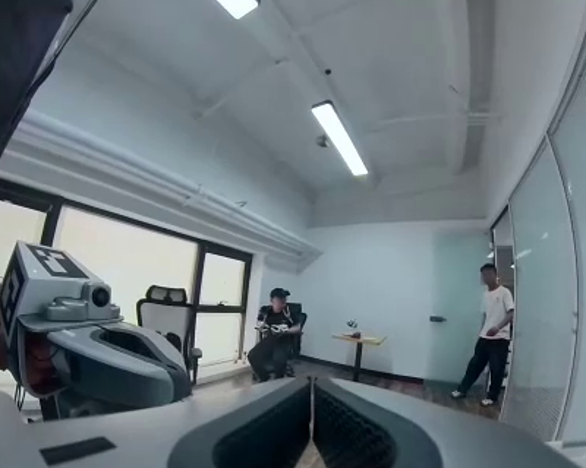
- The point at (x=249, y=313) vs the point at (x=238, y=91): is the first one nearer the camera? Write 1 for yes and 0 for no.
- 0
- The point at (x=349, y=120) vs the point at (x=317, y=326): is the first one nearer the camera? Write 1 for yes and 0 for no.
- 1
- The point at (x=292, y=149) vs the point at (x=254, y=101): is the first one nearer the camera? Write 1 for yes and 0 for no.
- 0
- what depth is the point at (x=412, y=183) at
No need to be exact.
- 3.5 meters
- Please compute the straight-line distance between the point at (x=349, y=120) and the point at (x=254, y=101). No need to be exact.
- 1.2 meters
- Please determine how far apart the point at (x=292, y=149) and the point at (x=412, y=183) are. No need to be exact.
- 2.1 meters
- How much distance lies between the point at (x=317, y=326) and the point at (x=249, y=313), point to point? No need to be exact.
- 1.2 meters
